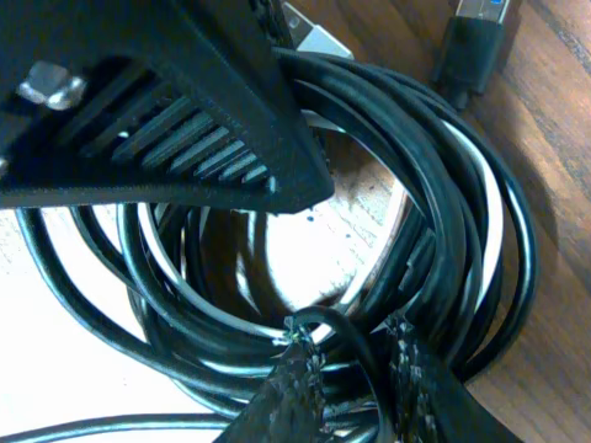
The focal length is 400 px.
Query: Along the gripper's pointing direction, how far is the fingertip plane from the black plug at (473, 38) in cm? Format: JSON
Result: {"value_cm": 4.0}
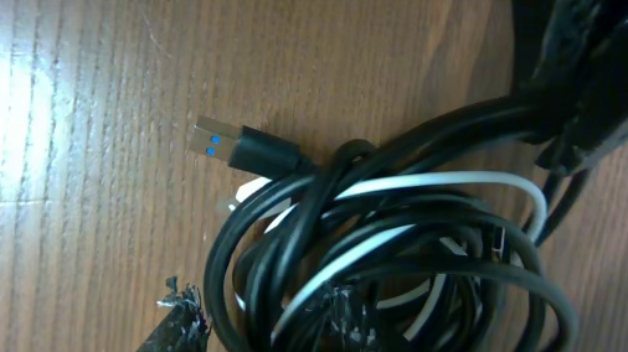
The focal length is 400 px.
Query: Along the gripper's pointing direction, how far is the fingertip plane from the black USB plug at (258, 153) in cm? Format: JSON
Result: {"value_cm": 5.3}
